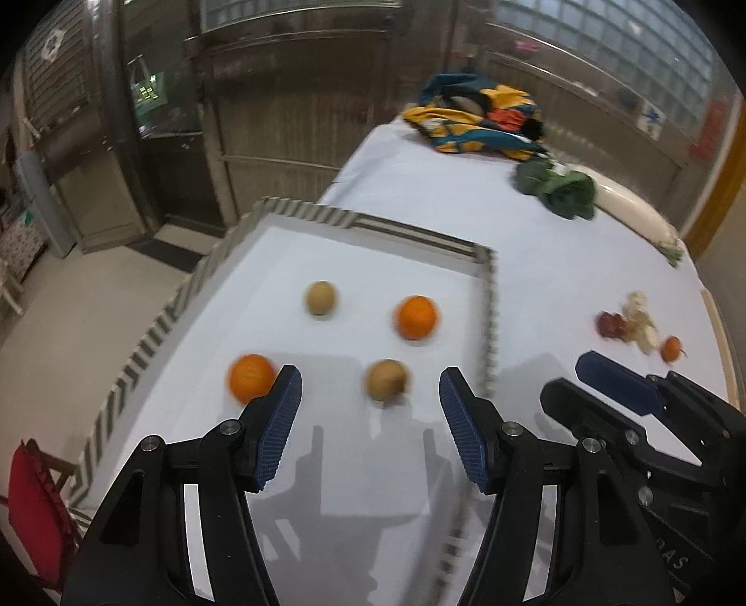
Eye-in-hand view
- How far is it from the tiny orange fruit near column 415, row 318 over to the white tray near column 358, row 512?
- Approx. 13.3 cm.
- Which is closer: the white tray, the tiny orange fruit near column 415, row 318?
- The white tray.
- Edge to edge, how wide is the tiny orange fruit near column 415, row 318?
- Approx. 3.1 cm.
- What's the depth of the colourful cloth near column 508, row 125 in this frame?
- Approx. 45.4 cm.
